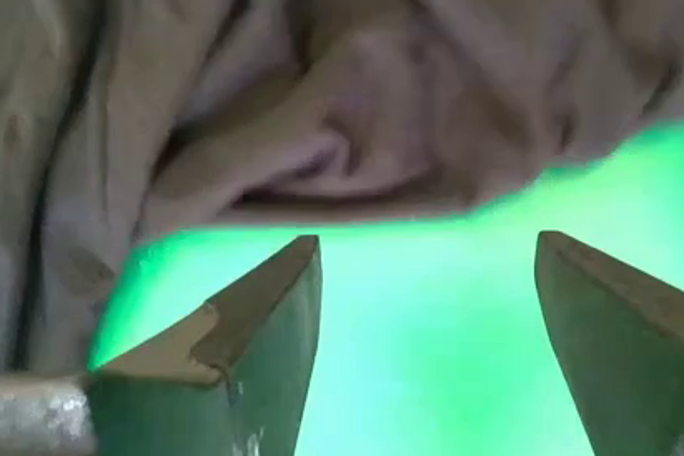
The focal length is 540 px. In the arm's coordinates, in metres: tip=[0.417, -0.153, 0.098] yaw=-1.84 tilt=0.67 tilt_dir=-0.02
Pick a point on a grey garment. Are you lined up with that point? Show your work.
Grey garment: at (163, 52)
Spot straight below the gripper: (453, 299)
Offset right in the image ≈ -0.123 m
Offset up in the image ≈ 0.107 m
Image right, in the arm's axes = (cos(yaw), sin(yaw)) = (cos(-1.84), sin(-1.84)) = (-0.266, -0.964)
Image up, in the arm's axes = (-sin(yaw), cos(yaw)) = (0.964, -0.266)
Move = offset right * image right + offset up * image up = -0.123 * (-0.266, -0.964) + 0.107 * (0.964, -0.266) = (0.136, 0.090) m
Target = tip + move = (0.417, -0.153) + (0.136, 0.090) = (0.553, -0.063) m
Length of the move = sqrt(0.136^2 + 0.090^2) = 0.163 m
Lined up (within 0.02 m)? 0.163 >= 0.02, so no
